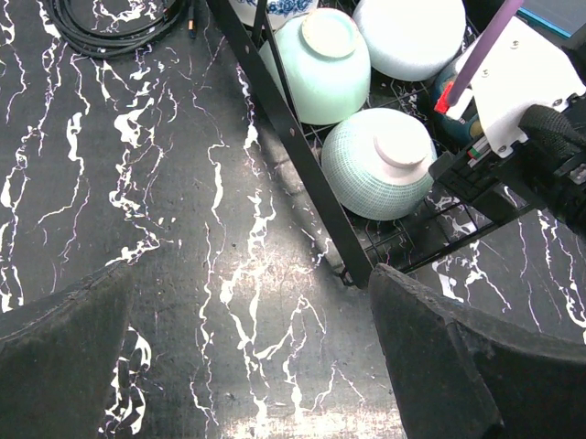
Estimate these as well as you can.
The surface at (111, 99) is how far from the surface at (385, 397)?
Options: 8.6 inches | 15.5 inches
=> 15.5 inches
Estimate depth: the surface at (305, 376).
Options: 6.4 inches | 20.8 inches | 14.0 inches | 9.5 inches
=> 14.0 inches
Tell me how far into the scene the surface at (385, 397) sits, measured from the camera.
Options: 14.4 inches | 26.4 inches | 7.9 inches
=> 14.4 inches
Say which is nearer to the lens: the surface at (111, 99) or the surface at (217, 417).
Options: the surface at (217, 417) | the surface at (111, 99)
=> the surface at (217, 417)
Distance of the surface at (4, 94) relative to the surface at (305, 376)?
Options: 9.3 inches | 15.8 inches | 3.2 inches | 5.5 inches
=> 15.8 inches
Say the depth of the surface at (16, 187).
Options: 13.7 inches | 6.9 inches | 3.5 inches
=> 13.7 inches
